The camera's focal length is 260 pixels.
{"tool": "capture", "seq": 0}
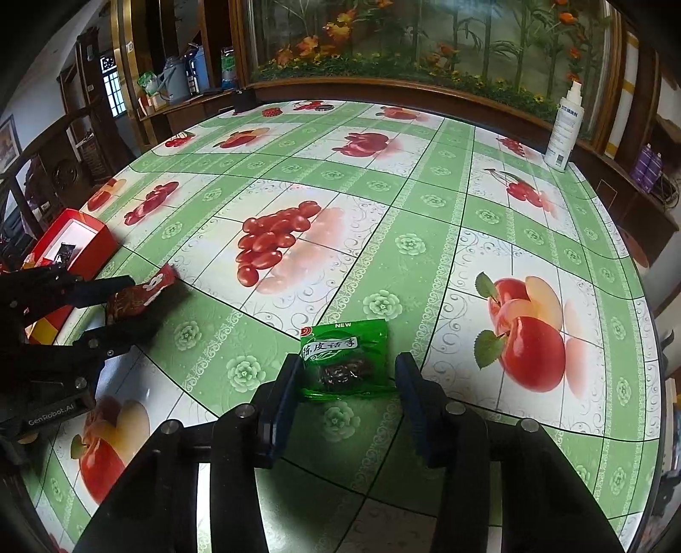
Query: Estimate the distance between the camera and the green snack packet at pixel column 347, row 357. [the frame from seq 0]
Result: 11.3 cm.
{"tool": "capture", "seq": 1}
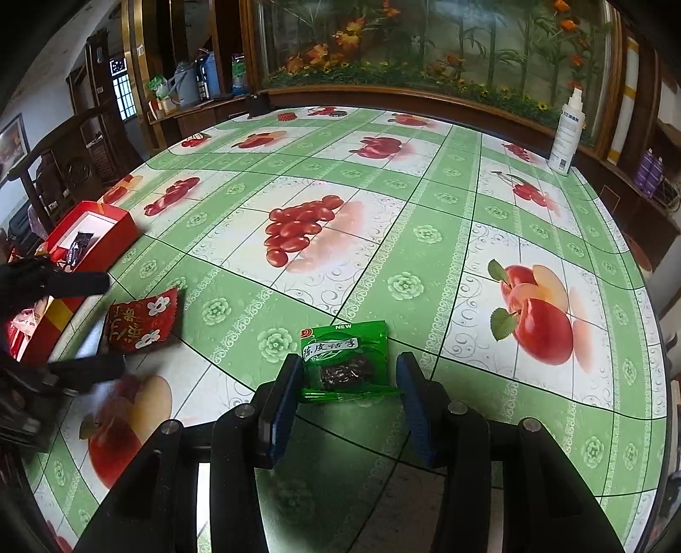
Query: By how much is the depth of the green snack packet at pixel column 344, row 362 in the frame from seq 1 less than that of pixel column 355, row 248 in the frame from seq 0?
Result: 6.6 cm.
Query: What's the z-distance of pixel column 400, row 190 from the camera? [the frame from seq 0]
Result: 22.5 cm.
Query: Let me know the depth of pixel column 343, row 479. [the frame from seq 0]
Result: 9.4 cm.
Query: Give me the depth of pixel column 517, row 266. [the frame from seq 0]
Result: 16.7 cm.
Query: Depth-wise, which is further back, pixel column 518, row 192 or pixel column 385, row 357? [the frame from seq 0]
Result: Pixel column 518, row 192.
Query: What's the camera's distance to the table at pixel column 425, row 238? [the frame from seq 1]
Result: 19.0 cm.
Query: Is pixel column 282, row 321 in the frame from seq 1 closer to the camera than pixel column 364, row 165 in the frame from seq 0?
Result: Yes.
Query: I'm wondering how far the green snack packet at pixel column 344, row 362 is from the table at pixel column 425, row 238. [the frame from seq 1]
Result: 12.2 cm.
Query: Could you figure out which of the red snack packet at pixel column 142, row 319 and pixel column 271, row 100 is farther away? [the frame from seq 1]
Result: Pixel column 271, row 100.
